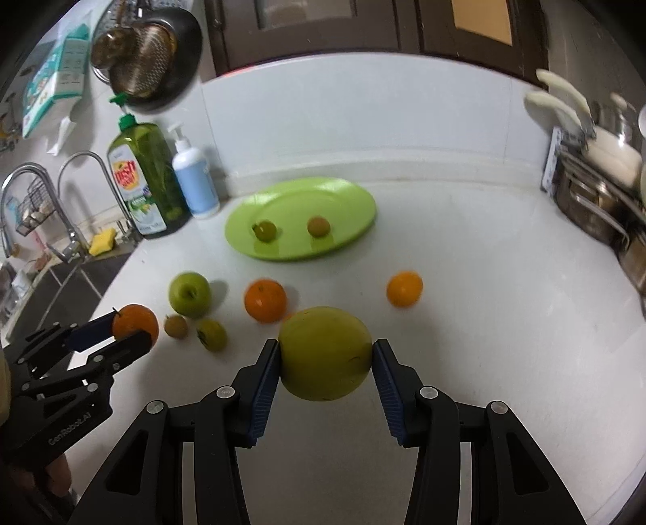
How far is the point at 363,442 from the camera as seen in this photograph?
149 mm

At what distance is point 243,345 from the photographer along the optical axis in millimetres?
220

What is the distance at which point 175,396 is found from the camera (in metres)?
0.18

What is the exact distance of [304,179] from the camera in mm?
424

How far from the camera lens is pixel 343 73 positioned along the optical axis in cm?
31.0

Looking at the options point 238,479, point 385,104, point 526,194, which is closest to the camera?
point 238,479

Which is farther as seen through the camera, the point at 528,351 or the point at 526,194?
the point at 526,194

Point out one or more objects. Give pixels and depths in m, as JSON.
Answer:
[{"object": "yellow-green fruit", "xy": [325, 353], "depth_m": 0.105}]

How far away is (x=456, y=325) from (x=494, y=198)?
321 millimetres

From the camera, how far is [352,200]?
364 mm

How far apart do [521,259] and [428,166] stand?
251mm

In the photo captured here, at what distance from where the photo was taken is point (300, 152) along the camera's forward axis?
419 millimetres

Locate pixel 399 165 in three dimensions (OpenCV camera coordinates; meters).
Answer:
(0.135, -0.207, 0.417)

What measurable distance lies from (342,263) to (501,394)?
0.22 meters

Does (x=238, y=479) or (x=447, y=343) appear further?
(x=447, y=343)

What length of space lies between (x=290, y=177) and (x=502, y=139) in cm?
44.8

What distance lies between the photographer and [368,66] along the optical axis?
0.30 meters

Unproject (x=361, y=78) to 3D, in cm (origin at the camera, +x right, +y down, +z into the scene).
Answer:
(5.9, -33.3, 31.5)
